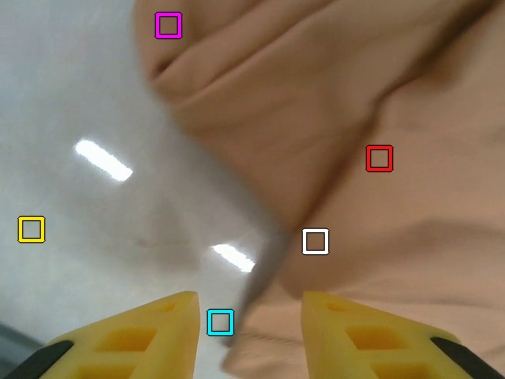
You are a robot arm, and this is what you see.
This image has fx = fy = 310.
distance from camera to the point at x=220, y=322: 115mm.
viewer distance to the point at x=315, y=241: 105mm.
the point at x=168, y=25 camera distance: 78mm.
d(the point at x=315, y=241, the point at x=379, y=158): 34mm.
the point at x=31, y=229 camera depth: 95mm.
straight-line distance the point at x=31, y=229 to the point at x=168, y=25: 73mm.
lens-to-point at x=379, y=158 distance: 99mm.
